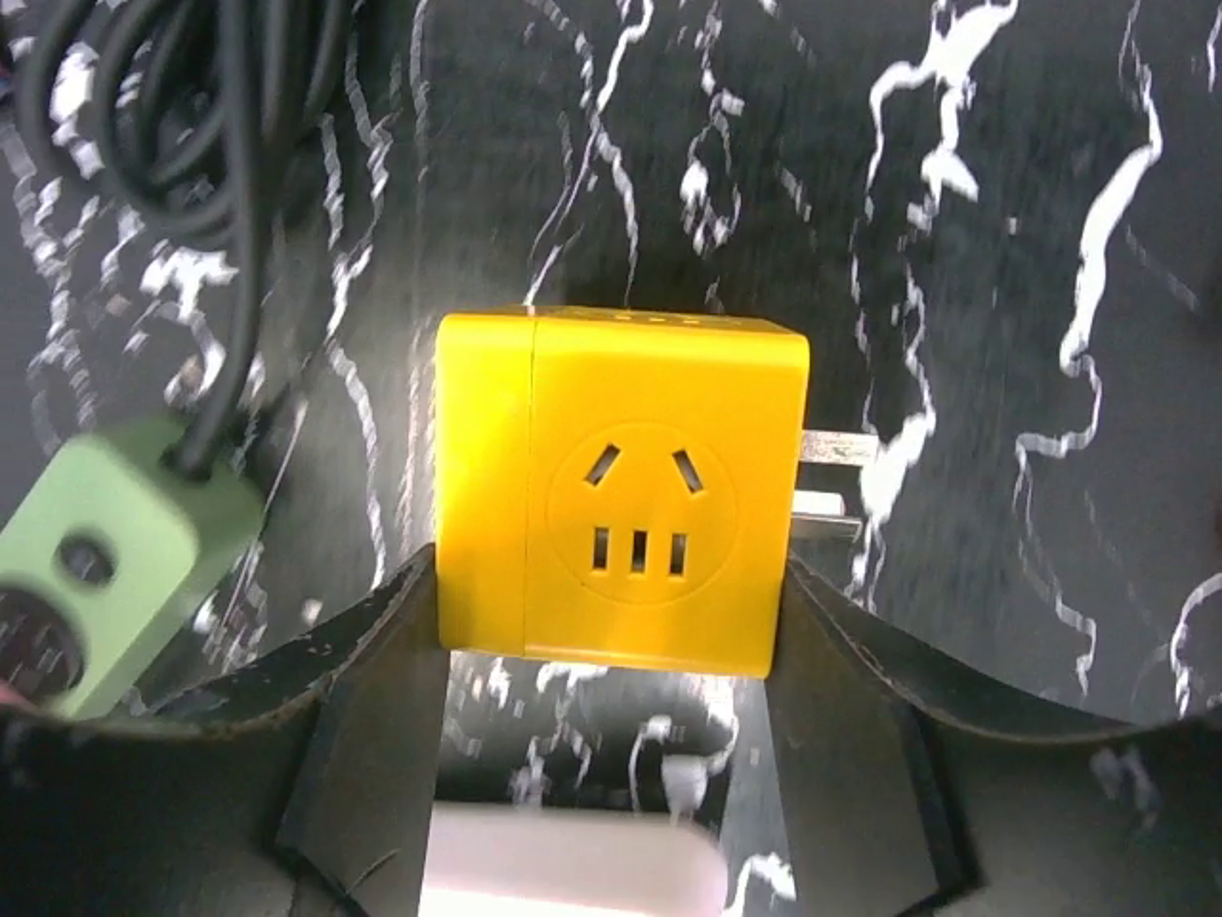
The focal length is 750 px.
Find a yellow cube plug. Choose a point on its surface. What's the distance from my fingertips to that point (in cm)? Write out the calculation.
Where the fingertips would meet: pixel (609, 564), depth ≈ 14.9 cm
Yellow cube plug: pixel (617, 447), depth ≈ 11.7 cm
Forward = object depth − fingertip depth = 11.7 − 14.9 = -3.2 cm
Right of the fingertips ≈ 0.2 cm
Down from the fingertips ≈ -2.2 cm
Total distance = √(forward² + right² + down²) = √((-3.2)² + 0.2² + (-2.2)²) = 3.9 cm
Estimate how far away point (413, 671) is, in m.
0.111
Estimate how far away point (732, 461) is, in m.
0.116
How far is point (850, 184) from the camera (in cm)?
17.2
